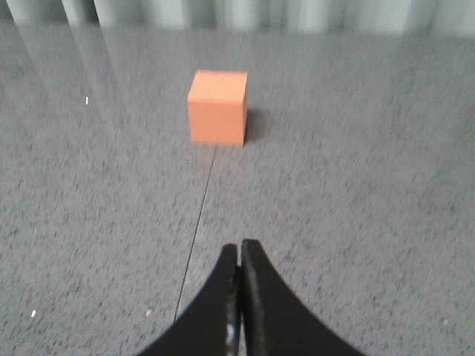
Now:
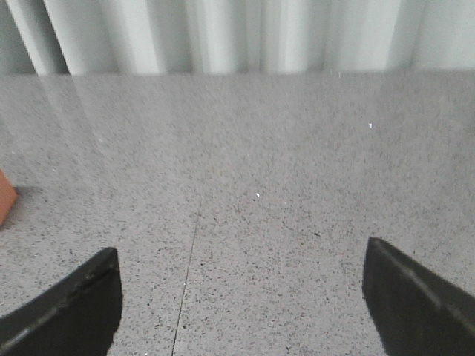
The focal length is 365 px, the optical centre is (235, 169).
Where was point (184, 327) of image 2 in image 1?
[204, 224]
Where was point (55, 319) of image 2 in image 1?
on the gripper
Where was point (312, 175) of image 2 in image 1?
[325, 115]
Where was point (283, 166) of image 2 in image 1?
[298, 107]
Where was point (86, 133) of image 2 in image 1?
[115, 74]
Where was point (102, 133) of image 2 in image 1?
[130, 74]
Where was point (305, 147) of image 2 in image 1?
[320, 93]
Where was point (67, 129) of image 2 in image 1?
[98, 70]
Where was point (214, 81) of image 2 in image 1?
[235, 36]
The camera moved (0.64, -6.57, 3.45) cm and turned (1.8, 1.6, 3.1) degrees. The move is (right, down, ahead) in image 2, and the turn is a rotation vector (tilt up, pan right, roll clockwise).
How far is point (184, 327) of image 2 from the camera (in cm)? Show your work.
Match in image 1: (204, 224)
Lens distortion: small
Without the rotation = (204, 224) rotated by (-1.8, -1.6, -3.1) degrees = (197, 238)
Disparity in y = 238 − 327 = -89 px
Pixels from centre = 238 − 169 = 69 px
Depth = (focal length × move down − pixels from centre × move ahead) ÷ disparity = (365 × (-6.57) − 69 × 3.45) ÷ (-89) = (-2398.05 − 238.05) ÷ (-89) = -2636.1 ÷ (-89) = 29.6 cm
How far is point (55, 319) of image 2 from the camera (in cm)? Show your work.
Match in image 1: it moves with the camera, so can't triangulate
Depth ≈ 7.7 cm
